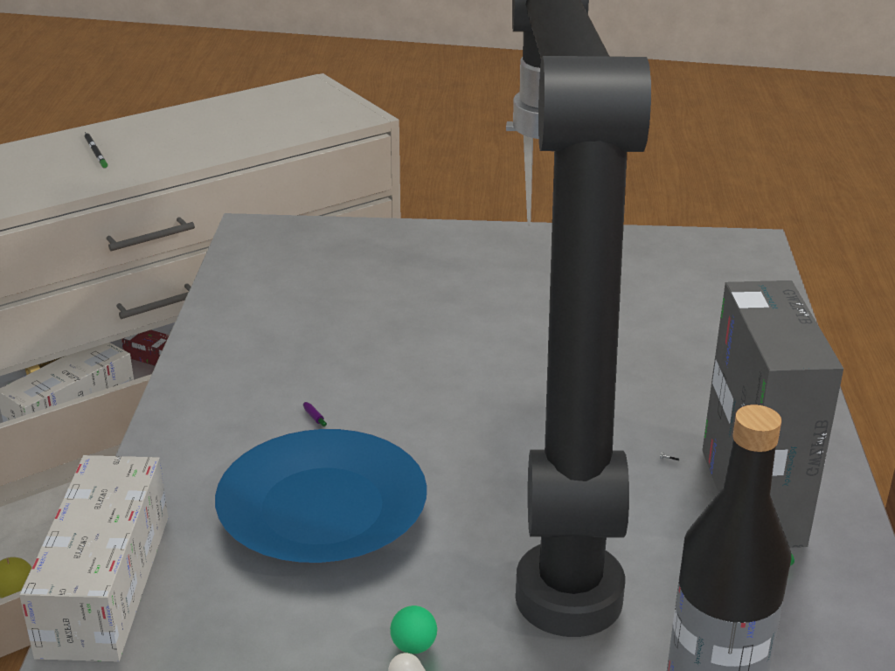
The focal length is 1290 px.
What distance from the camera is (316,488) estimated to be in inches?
50.03

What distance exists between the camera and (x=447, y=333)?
152.6cm

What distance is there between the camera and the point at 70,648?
107.3 cm

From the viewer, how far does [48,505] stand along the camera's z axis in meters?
2.13

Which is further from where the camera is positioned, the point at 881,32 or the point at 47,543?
the point at 881,32

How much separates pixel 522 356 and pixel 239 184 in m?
0.70

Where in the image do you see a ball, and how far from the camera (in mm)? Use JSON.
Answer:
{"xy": [413, 629], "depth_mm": 1067}

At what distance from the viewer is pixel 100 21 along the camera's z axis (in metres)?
4.38

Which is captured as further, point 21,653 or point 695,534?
point 21,653

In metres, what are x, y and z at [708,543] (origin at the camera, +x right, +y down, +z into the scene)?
(0.183, 0.146, 0.904)

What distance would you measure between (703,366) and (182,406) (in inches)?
22.98

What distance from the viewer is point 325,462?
130.3cm

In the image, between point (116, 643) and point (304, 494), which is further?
point (304, 494)

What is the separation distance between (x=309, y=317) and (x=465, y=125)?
216.0 cm

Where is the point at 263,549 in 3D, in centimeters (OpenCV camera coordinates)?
(-16.7, 19.4, 117.3)

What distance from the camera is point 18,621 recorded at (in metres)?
1.87

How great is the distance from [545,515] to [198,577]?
0.34 meters

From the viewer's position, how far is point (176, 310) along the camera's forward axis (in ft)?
6.65
